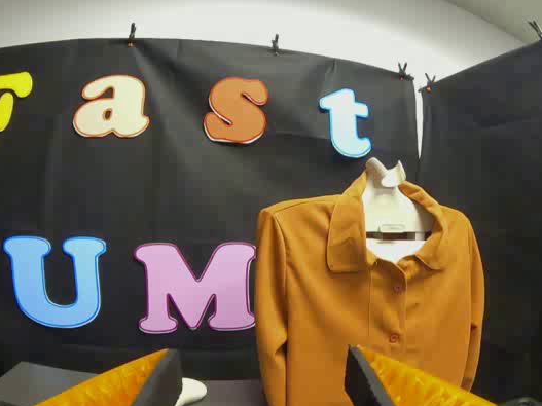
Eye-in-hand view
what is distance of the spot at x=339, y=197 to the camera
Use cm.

52.6 cm or so.

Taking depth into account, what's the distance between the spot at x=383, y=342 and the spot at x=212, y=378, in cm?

Straight line: 69.4 cm.

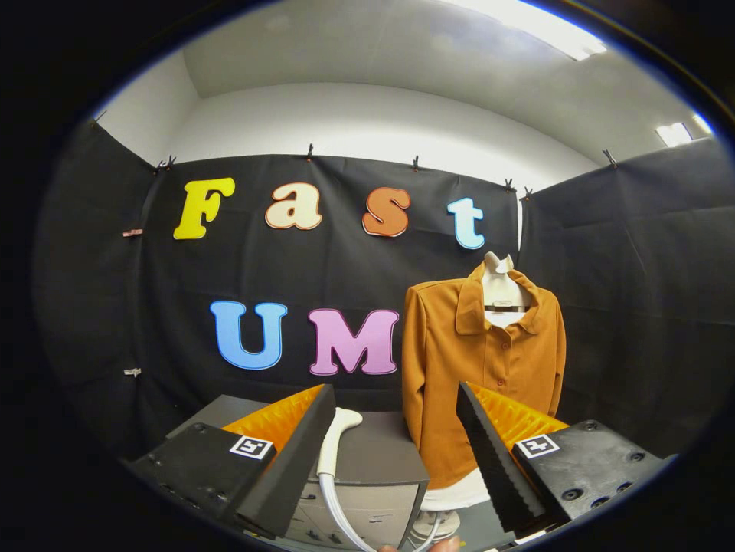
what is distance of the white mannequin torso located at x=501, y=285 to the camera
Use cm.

49.1 cm or so.

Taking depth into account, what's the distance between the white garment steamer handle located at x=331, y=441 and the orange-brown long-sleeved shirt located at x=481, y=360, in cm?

Straight line: 37.4 cm.

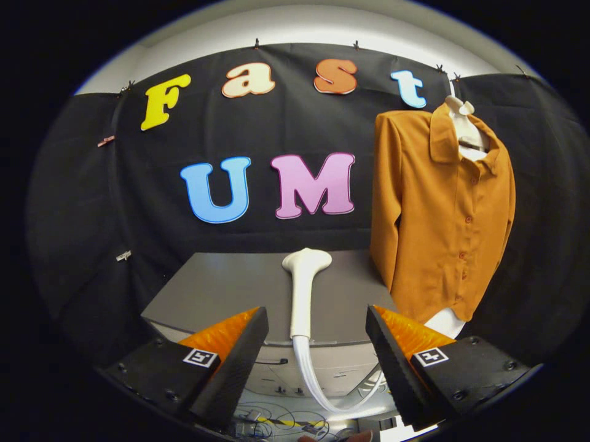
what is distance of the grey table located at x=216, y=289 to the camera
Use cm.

41.8 cm or so.

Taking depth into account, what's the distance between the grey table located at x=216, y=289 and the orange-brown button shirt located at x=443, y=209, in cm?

Straight line: 53.2 cm.

